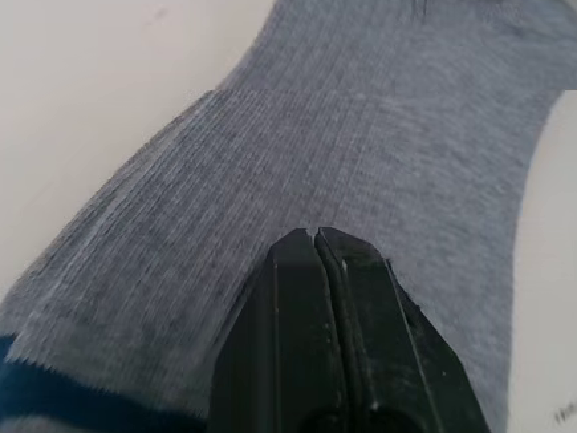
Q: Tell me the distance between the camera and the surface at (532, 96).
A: 14.6 cm
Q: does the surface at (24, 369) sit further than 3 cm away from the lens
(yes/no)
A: yes
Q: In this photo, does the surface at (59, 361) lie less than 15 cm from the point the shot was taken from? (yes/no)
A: yes
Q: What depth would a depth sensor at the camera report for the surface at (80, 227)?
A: 9.4 cm
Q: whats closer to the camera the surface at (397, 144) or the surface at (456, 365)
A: the surface at (456, 365)
